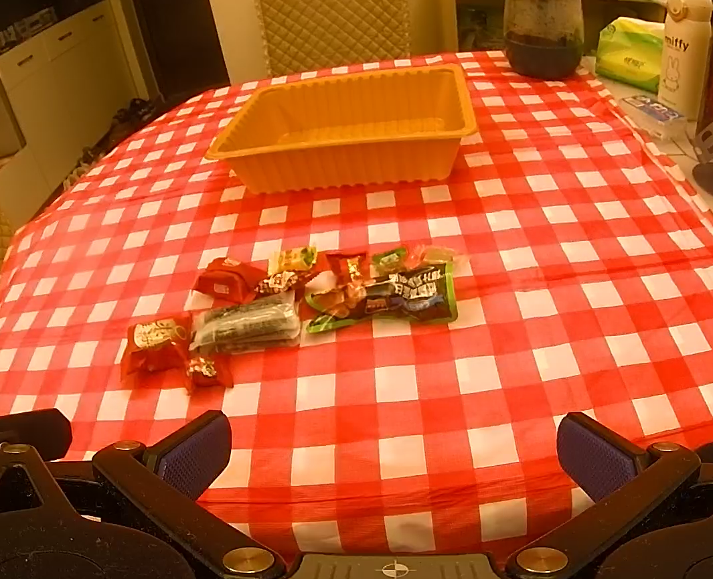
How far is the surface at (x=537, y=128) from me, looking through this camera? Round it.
56 cm
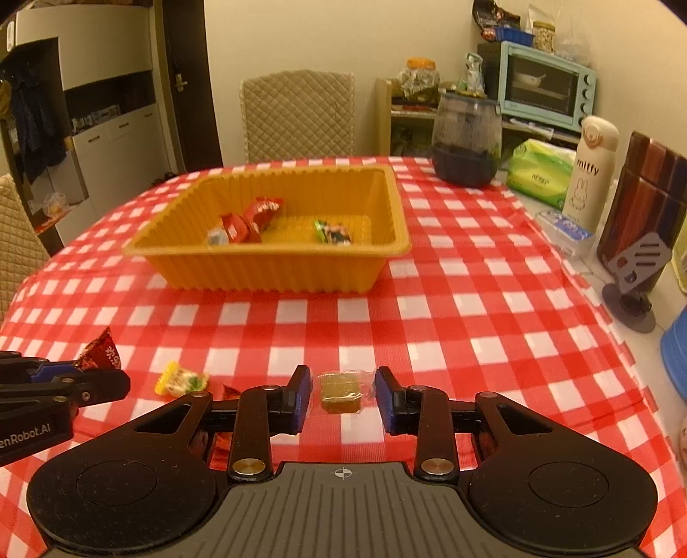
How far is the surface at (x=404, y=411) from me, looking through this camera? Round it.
9 cm
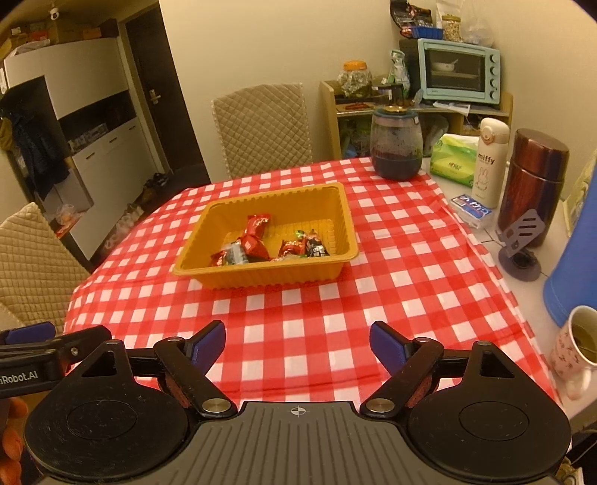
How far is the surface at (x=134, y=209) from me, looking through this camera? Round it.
238 cm
